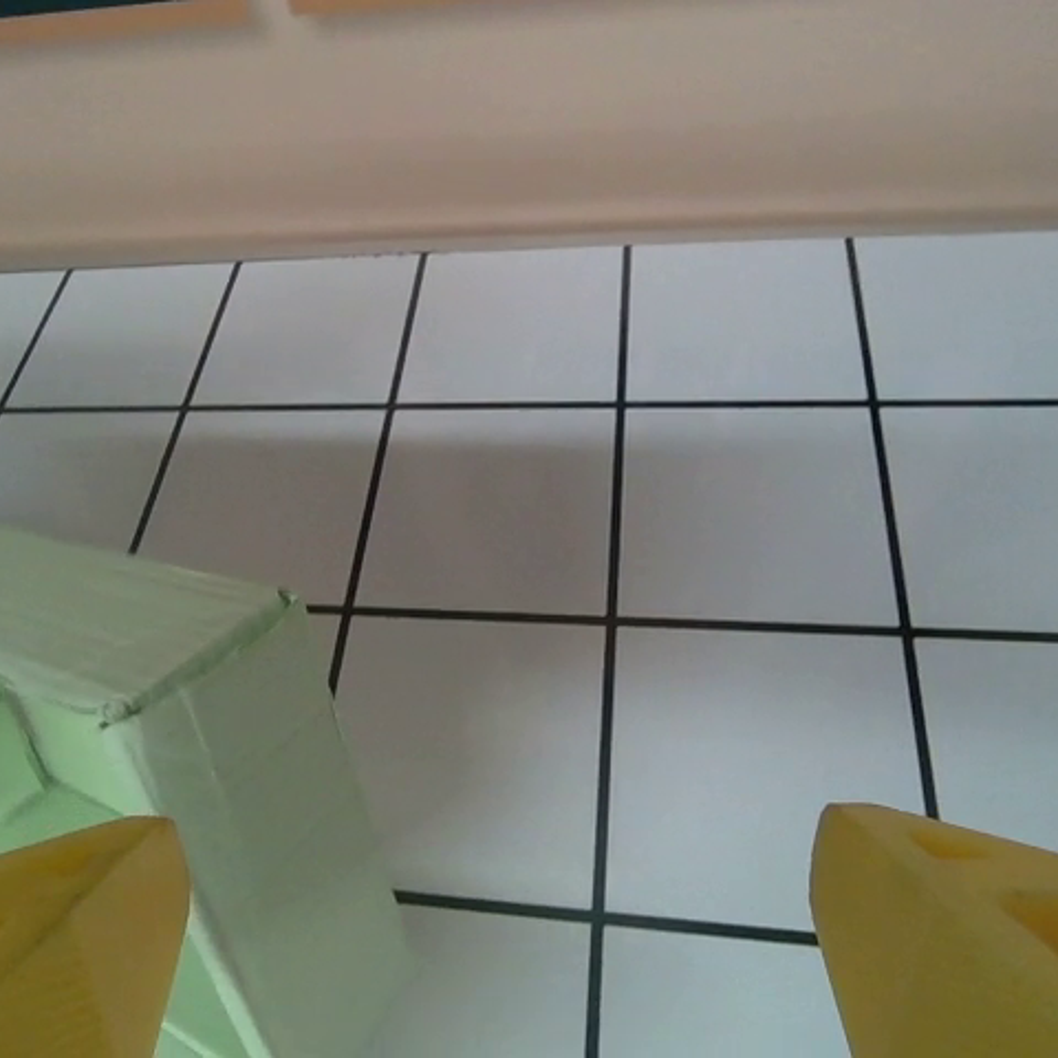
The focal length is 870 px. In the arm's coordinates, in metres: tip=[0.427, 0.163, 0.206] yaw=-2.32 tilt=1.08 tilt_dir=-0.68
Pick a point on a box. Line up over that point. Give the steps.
Box: pixel (126, 684)
Going straight down, the gripper lands at: (593, 1038)
Error right in the picture ≈ -0.068 m
Error up in the picture ≈ 0.041 m
Picture right, in the arm's axes = (cos(yaw), sin(yaw)) = (cos(-2.32), sin(-2.32)) = (-0.681, -0.732)
Picture up, in the arm's axes = (-sin(yaw), cos(yaw)) = (0.732, -0.681)
Move = error right × picture right + error up × picture up = -0.068 × (-0.681, -0.732) + 0.041 × (0.732, -0.681) = (0.076, 0.022) m
Target = tip + move = (0.427, 0.163) + (0.076, 0.022) = (0.503, 0.185) m
Length of the move = √(0.076² + 0.022²) = 0.079 m
Lined up before the move (within 0.02 m)? 0.079 ≥ 0.02, so no
